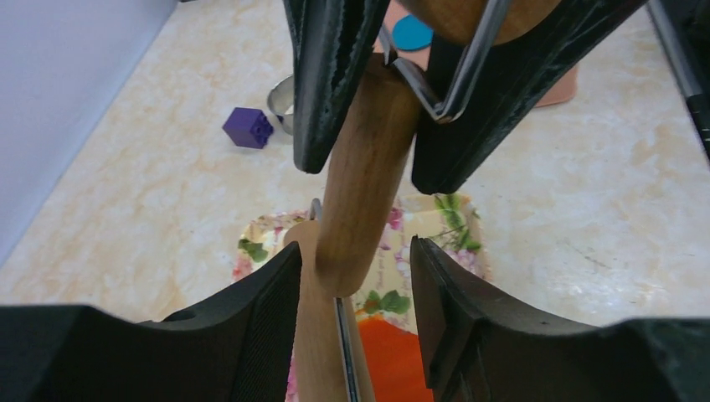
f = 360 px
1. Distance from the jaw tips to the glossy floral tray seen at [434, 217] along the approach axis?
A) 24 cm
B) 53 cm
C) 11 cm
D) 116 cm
C) 11 cm
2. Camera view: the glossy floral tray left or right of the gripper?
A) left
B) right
B) right
